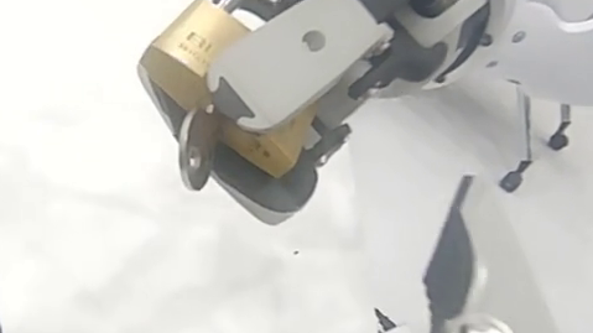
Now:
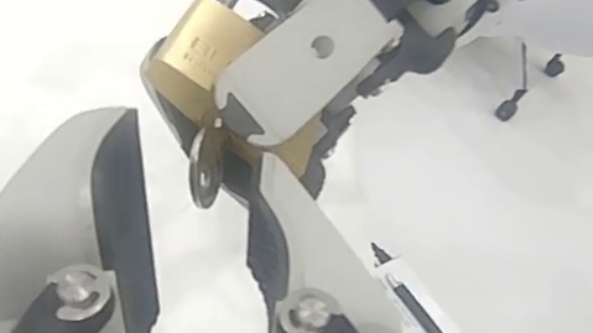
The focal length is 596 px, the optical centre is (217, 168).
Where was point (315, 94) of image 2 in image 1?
[305, 84]
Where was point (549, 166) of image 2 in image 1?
[555, 238]
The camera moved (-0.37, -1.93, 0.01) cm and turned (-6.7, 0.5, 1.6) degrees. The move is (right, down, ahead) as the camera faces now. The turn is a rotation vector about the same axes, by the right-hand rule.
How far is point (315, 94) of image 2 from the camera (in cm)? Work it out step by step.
Match in image 1: (305, 84)
Lens distortion: small
Without the rotation = (305, 84) rotated by (6.7, -0.5, -1.6) degrees = (298, 9)
Parallax in y = 9 - 94 = -85 px
Pixels from centre = 9 - 168 = -159 px
Depth = (focal length * move down - pixels from centre * move ahead) / parallax = (596 * (-1.93) - (-159) * 0.01) / (-85) = (-1150.28 - (-1.59)) / (-85) = -1148.69 / (-85) = 13.5 cm
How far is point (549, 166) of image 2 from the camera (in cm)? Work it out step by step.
Match in image 1: (555, 238)
Lens distortion: too large to triangulate
Depth ≈ 173.7 cm
